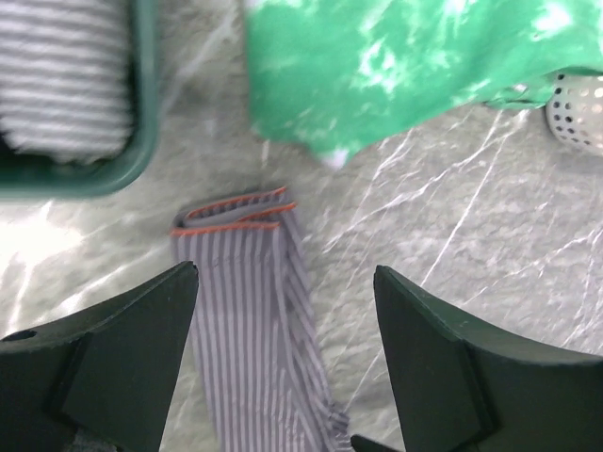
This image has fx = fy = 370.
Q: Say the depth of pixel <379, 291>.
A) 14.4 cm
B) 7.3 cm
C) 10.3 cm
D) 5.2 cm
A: A) 14.4 cm
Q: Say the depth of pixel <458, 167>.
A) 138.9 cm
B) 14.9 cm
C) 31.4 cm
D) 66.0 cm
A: C) 31.4 cm
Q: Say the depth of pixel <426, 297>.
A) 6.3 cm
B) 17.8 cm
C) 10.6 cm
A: C) 10.6 cm
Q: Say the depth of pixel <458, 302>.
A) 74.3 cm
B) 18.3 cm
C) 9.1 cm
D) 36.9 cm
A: D) 36.9 cm
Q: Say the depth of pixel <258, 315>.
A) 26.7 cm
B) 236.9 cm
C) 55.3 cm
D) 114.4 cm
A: A) 26.7 cm
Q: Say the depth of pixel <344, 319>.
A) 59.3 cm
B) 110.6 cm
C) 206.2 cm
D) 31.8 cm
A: D) 31.8 cm
